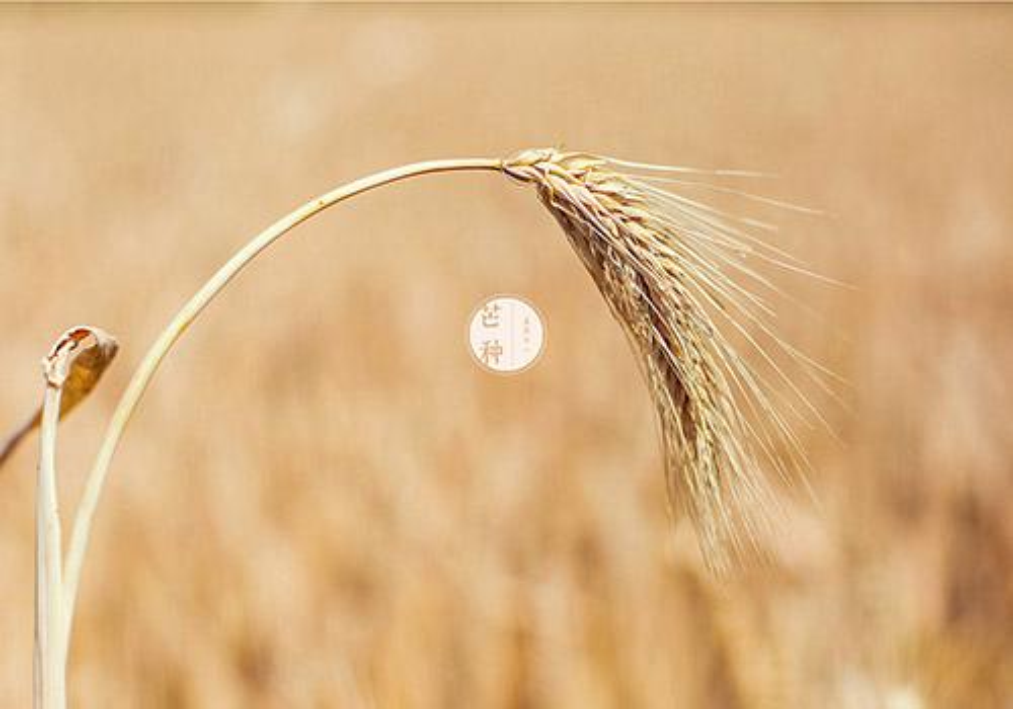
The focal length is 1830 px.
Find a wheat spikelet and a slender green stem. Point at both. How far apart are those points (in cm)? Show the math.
Wheat spikelet: pixel (673, 331), depth ~ 44.6 cm
Slender green stem: pixel (177, 333), depth ~ 40.7 cm
Difference in the image plane ~ 11.4 cm
Depth difference = 44.6 - 40.7 = 3.9 cm
Straight-line distance = sqrt(difference in the image plane**2 + depth difference**2) = sqrt(11.4**2 + 3.9**2) = 12.0 cm
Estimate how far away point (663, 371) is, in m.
0.454
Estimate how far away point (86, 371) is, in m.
0.458
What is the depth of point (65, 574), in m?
0.396
